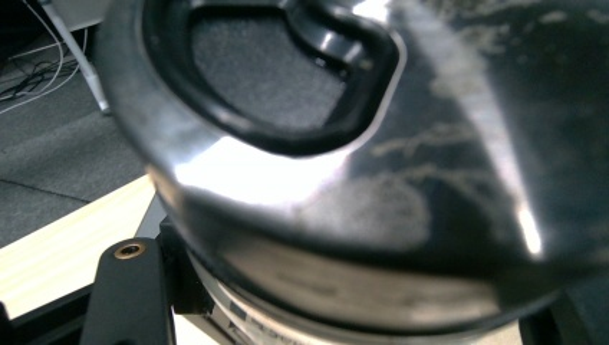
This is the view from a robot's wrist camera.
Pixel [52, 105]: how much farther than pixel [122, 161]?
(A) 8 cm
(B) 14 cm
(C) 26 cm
C
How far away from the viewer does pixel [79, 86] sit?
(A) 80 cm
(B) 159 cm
B
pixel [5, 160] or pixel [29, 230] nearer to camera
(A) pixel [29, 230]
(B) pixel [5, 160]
A
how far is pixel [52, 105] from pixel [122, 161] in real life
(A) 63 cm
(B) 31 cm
A
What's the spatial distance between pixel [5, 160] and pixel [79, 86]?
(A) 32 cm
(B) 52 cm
B
